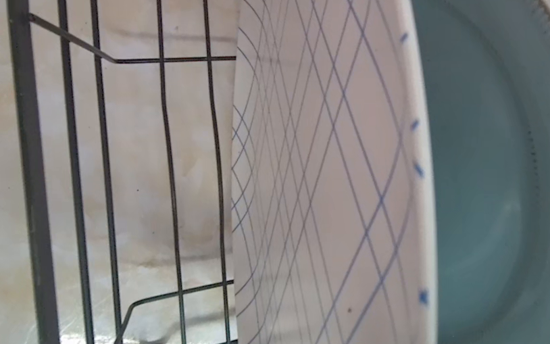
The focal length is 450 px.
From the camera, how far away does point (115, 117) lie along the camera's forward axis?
0.31 m

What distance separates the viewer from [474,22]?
0.17 meters

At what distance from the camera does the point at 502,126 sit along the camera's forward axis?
16.3cm

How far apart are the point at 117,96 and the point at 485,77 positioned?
8.91 inches

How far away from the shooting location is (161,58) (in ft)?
1.00

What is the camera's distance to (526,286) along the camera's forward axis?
6.25 inches

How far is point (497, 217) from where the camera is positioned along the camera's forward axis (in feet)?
0.56

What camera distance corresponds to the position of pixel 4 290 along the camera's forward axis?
30.6 cm

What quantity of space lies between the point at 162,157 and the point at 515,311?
8.94 inches

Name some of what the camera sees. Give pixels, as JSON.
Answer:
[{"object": "grid-lined plate", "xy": [323, 137]}]

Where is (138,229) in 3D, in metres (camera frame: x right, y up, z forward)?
(-0.083, -0.032, 0.316)

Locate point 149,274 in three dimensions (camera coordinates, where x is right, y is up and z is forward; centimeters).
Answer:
(-7.6, -5.9, 31.9)

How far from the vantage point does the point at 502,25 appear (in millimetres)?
152
